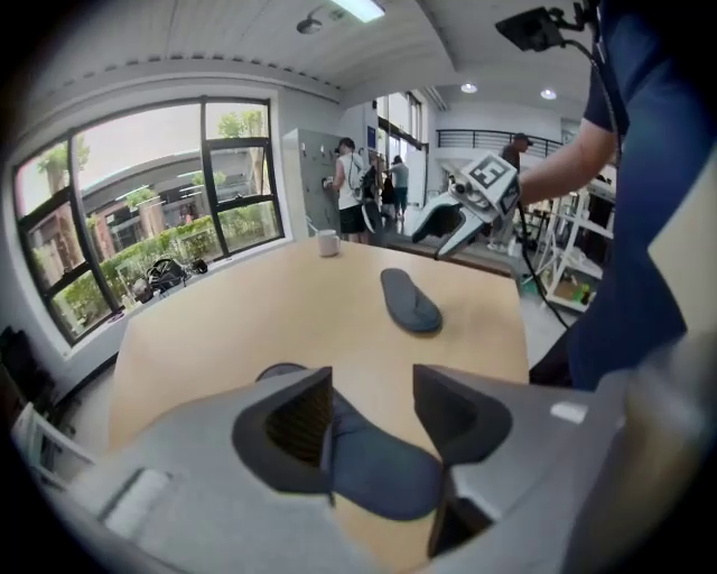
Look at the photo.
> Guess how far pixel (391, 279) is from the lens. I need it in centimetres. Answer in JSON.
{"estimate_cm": 45.2}
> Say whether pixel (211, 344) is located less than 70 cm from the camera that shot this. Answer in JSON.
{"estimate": true}
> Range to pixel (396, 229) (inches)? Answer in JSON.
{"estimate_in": 125.2}
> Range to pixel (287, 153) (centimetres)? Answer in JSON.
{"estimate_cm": 171.6}
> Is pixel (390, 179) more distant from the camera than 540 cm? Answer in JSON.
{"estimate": false}
